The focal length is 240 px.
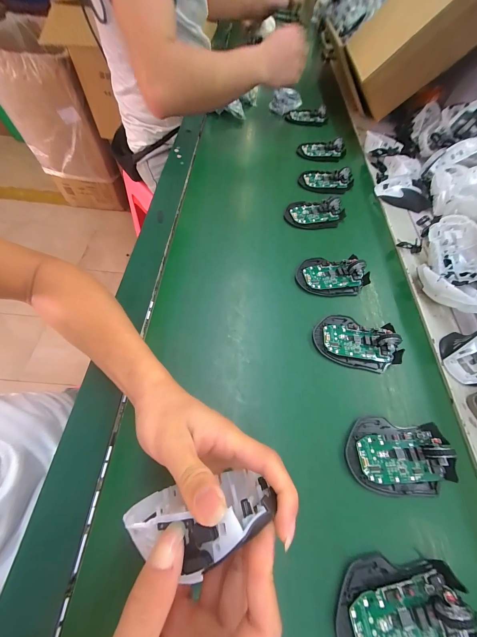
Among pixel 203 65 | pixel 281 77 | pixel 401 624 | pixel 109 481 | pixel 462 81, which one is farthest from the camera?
pixel 462 81

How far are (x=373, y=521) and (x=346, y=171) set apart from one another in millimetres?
575

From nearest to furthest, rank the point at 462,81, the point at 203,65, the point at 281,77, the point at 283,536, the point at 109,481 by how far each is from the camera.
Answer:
1. the point at 283,536
2. the point at 109,481
3. the point at 203,65
4. the point at 281,77
5. the point at 462,81

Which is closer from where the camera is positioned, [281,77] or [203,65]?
[203,65]

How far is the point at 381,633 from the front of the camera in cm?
19.4

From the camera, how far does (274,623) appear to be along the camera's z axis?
12.3cm

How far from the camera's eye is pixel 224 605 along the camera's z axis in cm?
14.6

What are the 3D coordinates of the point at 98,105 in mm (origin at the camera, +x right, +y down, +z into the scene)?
(-620, -943, 1058)

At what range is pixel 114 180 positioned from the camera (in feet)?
4.361

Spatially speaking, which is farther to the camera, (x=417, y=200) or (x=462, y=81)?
(x=462, y=81)

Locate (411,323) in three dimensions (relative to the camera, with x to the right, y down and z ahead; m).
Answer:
(0.277, 0.008, 0.383)

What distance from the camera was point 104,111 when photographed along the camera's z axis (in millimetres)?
1080

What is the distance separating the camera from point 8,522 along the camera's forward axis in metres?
0.244

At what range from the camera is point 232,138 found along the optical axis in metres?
0.633

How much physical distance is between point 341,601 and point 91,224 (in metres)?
1.946

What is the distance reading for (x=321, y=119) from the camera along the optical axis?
2.114ft

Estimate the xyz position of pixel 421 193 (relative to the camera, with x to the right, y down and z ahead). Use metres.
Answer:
(0.364, -0.248, 0.474)

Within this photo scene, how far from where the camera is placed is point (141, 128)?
64.8 cm

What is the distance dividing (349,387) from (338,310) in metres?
0.111

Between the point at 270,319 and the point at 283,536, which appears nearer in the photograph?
the point at 283,536

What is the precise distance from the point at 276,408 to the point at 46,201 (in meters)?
1.983

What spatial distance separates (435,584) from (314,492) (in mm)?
114

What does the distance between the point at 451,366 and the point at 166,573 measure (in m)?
0.382
